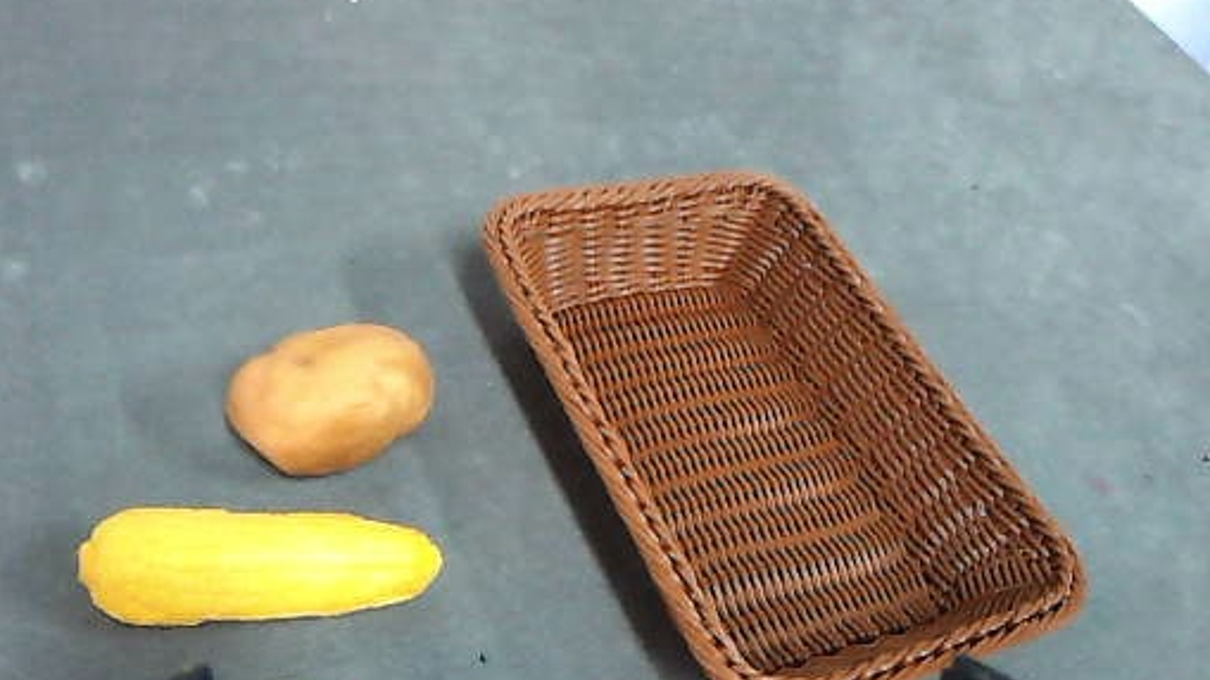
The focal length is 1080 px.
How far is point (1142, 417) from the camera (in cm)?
65.5
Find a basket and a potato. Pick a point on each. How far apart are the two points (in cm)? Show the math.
Basket: at (835, 531), depth ≈ 52.9 cm
Potato: at (322, 400), depth ≈ 44.7 cm
Difference in the image plane ≈ 23.9 cm
Depth difference = 52.9 - 44.7 = 8.2 cm
Total distance = √(difference in the image plane² + depth difference²) = √(23.9² + 8.2²) = 25.3 cm
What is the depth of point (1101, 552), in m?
0.58
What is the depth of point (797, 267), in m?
0.59
